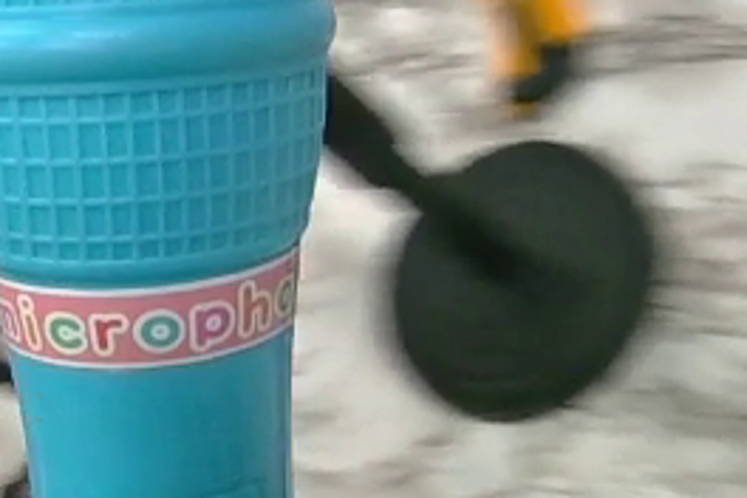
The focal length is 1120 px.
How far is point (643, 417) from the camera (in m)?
0.382
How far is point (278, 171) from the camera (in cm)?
11.4
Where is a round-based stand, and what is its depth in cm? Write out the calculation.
Location: (510, 349)
Opposite edges: (440, 398), (604, 167)
Size in pixels = √((604 − 440)² + (398 − 167)²) = 283 px
Real size ≈ 10.3 cm
Distance = focal length × real size / size in pixels = 1120 × 10.3 / 283 = 40.8 cm
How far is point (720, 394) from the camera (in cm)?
36.9
